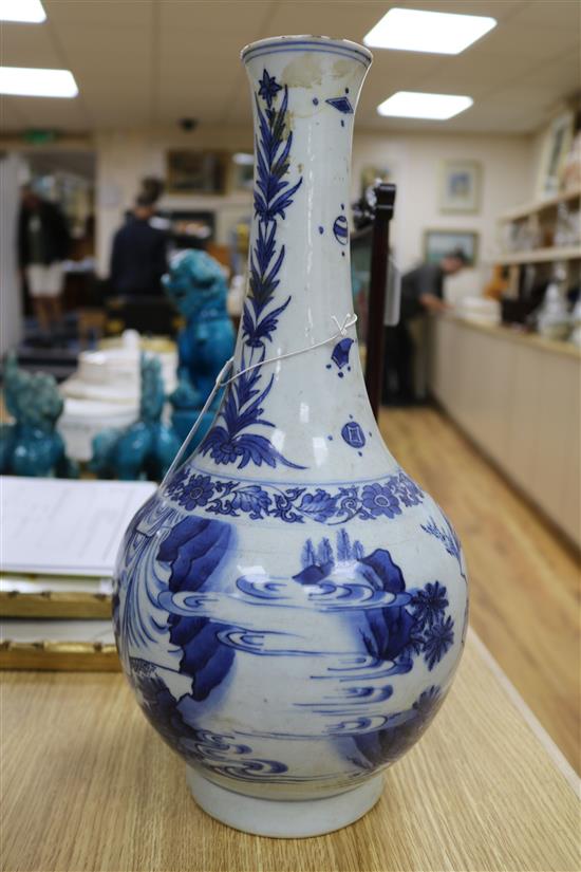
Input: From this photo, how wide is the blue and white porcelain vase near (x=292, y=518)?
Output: Approximately 16.2 cm.
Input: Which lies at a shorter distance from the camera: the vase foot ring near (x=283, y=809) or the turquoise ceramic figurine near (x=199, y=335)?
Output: Pretty sure it's the vase foot ring.
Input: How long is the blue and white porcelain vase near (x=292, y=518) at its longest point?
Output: 41.2 cm or so.
